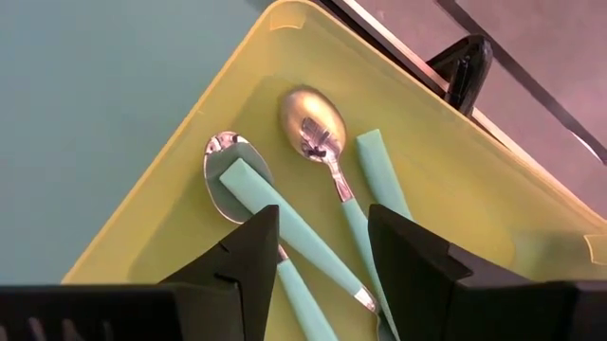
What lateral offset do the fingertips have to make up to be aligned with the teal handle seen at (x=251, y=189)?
The lateral offset of the teal handle seen at (x=251, y=189) from the gripper fingertips is 3.9 cm left.
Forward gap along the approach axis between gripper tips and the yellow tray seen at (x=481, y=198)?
The forward distance from the fingertips along the tool axis to the yellow tray seen at (x=481, y=198) is 10.2 cm.
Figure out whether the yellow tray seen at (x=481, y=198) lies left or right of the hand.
Relative to the gripper, the yellow tray seen at (x=481, y=198) is on the right.
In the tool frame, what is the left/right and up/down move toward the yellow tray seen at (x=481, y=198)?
Aligning the claw with the yellow tray seen at (x=481, y=198) in the gripper's own frame takes 11.7 cm right and 3.9 cm down.
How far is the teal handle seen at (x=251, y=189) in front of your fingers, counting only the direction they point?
The approach depth from the fingertips to the teal handle seen at (x=251, y=189) is about 6.5 cm.
